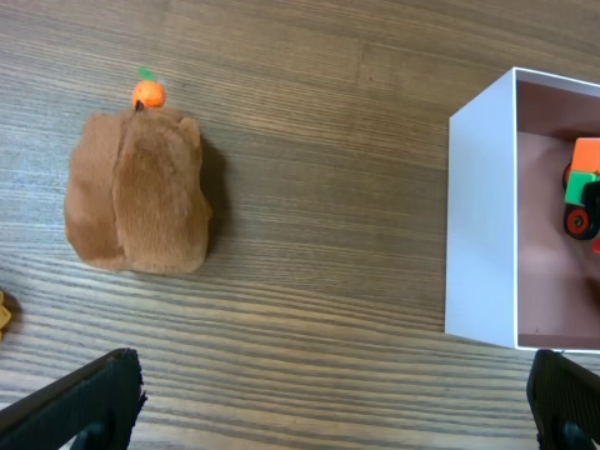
**Question:** I need the brown plush toy @ (138, 210) at the coloured cube @ (579, 176). Do I move it left or right in the picture?
**Answer:** Right

**Question:** Relative to the brown plush toy @ (138, 210), is the coloured cube @ (579, 176) farther from or closer to the camera?
**Answer:** Farther

